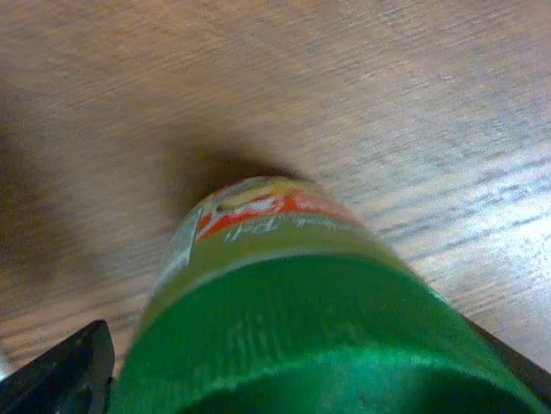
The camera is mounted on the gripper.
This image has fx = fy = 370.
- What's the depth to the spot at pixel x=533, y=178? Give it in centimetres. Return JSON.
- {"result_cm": 12.9}
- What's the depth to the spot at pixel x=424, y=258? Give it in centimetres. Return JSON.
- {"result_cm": 13.3}
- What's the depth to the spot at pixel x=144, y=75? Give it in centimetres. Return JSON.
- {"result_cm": 10.6}
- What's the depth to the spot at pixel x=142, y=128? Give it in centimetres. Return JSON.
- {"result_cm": 11.0}
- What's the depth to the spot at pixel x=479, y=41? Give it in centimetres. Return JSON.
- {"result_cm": 11.4}
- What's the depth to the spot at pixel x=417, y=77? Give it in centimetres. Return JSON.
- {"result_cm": 11.5}
